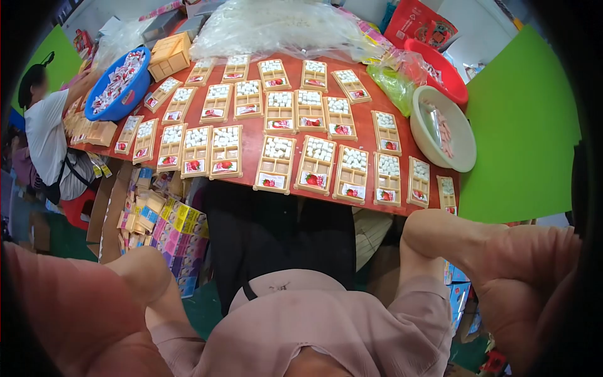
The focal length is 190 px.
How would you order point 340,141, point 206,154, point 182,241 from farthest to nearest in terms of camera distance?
point 182,241, point 340,141, point 206,154

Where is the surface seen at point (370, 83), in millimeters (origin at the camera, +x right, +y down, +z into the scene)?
(254, -352, 531)

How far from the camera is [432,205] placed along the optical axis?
1.475 ft

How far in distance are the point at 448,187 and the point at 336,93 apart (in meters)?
0.456

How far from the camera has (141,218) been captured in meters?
0.561

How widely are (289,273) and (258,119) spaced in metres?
0.375

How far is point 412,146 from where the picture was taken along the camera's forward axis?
48.9 centimetres

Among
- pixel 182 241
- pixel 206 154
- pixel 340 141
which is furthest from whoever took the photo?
pixel 182 241

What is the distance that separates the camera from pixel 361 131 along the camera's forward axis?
0.486m

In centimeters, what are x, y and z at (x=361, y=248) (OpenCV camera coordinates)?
(38.8, 33.1, 102.2)

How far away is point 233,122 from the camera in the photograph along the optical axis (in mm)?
461

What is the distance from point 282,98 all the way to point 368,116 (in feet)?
0.827

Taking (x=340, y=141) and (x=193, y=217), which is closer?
(x=340, y=141)

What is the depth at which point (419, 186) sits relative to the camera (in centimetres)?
45.6

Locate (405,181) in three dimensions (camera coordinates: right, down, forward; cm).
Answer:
(30.8, -2.4, 46.8)

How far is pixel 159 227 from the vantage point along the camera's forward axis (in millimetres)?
562

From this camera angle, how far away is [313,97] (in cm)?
48.4

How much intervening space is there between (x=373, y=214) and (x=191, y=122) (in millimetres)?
969

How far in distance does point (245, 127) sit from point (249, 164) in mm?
100

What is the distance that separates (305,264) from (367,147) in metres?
0.332

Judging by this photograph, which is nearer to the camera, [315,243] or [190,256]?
[315,243]

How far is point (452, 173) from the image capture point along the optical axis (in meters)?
0.467
